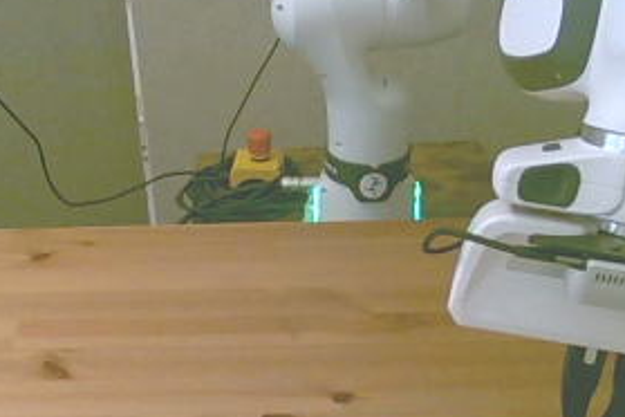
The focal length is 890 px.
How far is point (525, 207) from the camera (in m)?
0.493
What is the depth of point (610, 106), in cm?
46.8
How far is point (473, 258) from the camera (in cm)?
51.2
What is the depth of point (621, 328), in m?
0.506
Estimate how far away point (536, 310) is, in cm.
51.6
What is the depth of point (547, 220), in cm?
49.0
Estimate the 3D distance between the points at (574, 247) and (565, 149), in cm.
5.6
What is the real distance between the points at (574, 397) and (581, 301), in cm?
6.4
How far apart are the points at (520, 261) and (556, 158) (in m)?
0.064
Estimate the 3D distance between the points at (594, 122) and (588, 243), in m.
0.067
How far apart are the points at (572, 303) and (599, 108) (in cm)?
11.0
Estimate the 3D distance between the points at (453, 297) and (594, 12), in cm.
17.3
